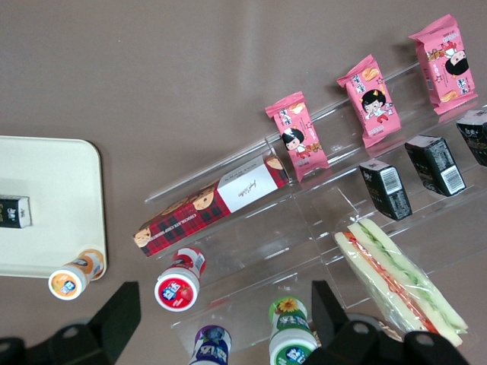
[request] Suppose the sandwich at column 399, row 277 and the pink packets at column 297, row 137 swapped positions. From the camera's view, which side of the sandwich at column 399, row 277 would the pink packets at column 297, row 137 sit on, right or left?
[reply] Right.
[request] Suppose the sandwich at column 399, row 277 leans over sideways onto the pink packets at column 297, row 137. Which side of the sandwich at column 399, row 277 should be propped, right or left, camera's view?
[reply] Left.
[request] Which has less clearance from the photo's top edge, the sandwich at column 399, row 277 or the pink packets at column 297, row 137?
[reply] The pink packets.
